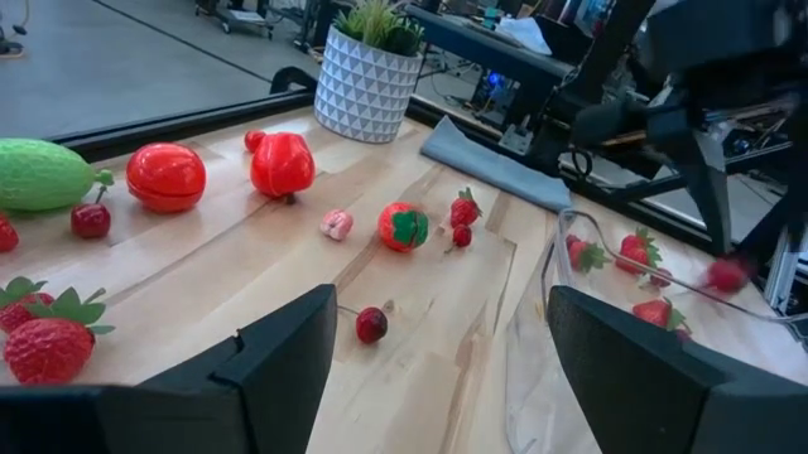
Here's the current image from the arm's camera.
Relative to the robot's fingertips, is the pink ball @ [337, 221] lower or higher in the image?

higher

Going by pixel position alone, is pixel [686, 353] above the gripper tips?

no

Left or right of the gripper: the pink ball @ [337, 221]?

left

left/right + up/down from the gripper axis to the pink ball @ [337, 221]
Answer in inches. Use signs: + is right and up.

[-2.7, -2.1]

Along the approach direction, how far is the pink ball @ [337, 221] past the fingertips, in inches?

8.8

